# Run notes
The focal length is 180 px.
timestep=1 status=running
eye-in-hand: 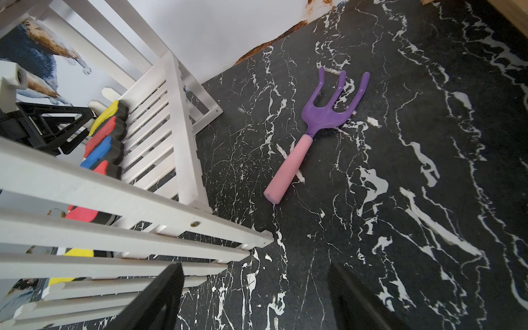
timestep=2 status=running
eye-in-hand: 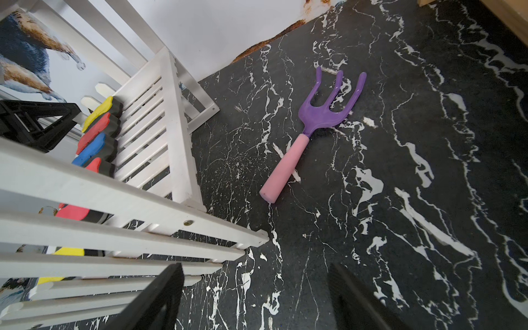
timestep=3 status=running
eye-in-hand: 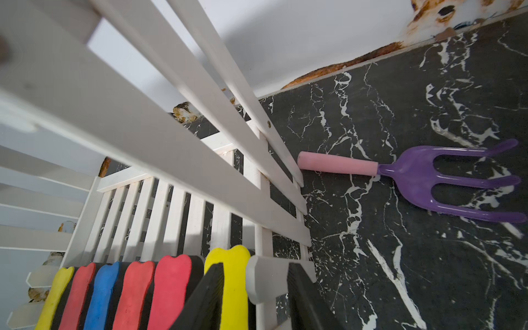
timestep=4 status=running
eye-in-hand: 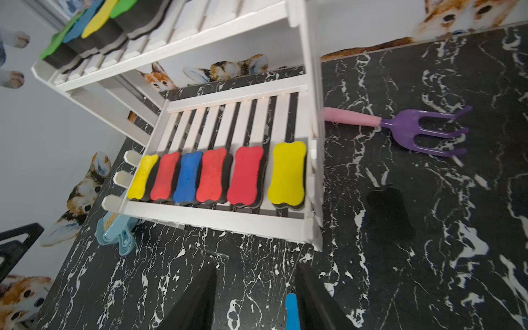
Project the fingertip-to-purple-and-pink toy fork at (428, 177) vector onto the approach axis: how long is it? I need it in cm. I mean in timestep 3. about 12.0 cm
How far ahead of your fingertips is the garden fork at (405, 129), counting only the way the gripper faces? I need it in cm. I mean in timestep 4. about 24.3 cm
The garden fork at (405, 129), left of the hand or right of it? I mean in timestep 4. right
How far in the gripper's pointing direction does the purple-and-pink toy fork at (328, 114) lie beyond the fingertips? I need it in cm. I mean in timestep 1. about 21.7 cm
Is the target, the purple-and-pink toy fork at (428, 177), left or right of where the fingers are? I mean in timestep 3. right
